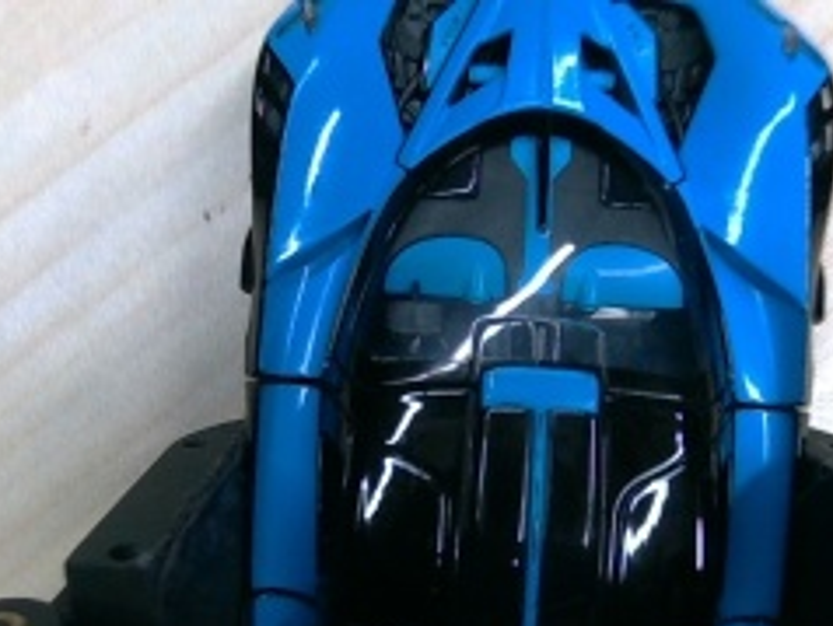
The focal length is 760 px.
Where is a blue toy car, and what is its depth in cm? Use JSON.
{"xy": [540, 166], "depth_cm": 8.0}
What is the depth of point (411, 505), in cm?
7.9
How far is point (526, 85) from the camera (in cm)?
7.9
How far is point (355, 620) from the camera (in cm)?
7.9
